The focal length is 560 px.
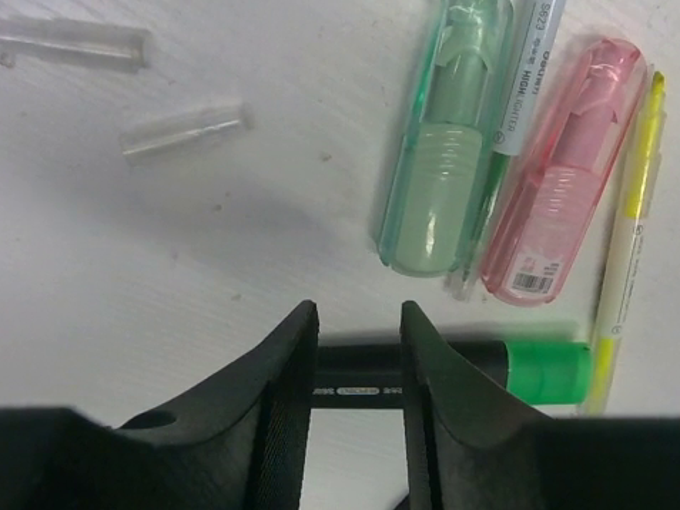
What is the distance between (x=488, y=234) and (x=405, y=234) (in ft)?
0.10

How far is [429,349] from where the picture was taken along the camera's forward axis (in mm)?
110

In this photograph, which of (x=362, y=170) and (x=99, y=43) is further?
(x=362, y=170)

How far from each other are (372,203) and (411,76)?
4.0 cm

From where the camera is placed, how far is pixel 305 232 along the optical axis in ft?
0.58

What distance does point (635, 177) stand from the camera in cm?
16.9

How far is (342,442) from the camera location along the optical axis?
0.717 ft

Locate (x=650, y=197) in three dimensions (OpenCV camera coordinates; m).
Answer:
(0.101, -0.019, 0.172)

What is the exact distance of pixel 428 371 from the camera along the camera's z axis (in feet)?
0.32

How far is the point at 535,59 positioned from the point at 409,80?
0.04 meters

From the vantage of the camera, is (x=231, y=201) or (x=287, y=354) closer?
(x=287, y=354)

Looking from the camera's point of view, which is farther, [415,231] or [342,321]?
[342,321]

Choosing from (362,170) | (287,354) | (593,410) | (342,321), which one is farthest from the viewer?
(593,410)

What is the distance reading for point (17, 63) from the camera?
150mm

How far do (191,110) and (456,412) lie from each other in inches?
4.59

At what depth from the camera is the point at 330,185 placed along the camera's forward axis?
170 mm

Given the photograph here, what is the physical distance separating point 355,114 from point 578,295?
10.4 cm

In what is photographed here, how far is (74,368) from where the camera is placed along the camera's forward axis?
19.4 centimetres

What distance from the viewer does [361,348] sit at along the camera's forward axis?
0.631 ft

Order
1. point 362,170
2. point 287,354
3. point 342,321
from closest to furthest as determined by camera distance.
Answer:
point 287,354, point 362,170, point 342,321

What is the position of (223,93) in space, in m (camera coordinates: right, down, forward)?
(-0.032, -0.045, 0.156)

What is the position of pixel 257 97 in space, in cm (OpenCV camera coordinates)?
(-2.3, -4.4, 15.7)

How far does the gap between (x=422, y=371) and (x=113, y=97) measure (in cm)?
11.4
